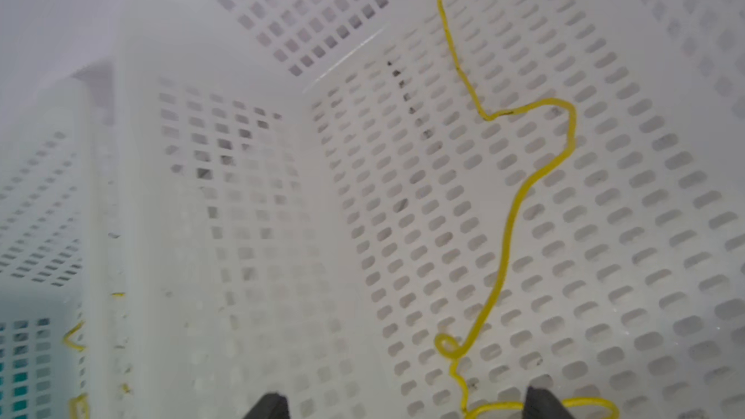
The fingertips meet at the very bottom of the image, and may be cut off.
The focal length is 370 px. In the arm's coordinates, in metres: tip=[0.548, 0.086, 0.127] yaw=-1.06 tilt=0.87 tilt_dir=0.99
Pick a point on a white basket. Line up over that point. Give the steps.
White basket: at (719, 289)
Going straight down, the gripper lands at: (494, 362)
Gap right in the picture ≈ 0.091 m
Gap up in the picture ≈ 0.030 m
Picture right, in the arm's axes = (cos(yaw), sin(yaw)) = (cos(-1.06), sin(-1.06)) = (0.489, -0.872)
Picture up, in the arm's axes = (-sin(yaw), cos(yaw)) = (0.872, 0.489)
Move = gap right × picture right + gap up × picture up = 0.091 × (0.489, -0.872) + 0.030 × (0.872, 0.489) = (0.071, -0.065) m
New position = tip + move = (0.548, 0.086) + (0.071, -0.065) = (0.619, 0.021) m
Distance to move = √(0.071² + (-0.065)²) = 0.096 m
Lined up already (within 0.02 m)? 0.096 ≥ 0.02, so no
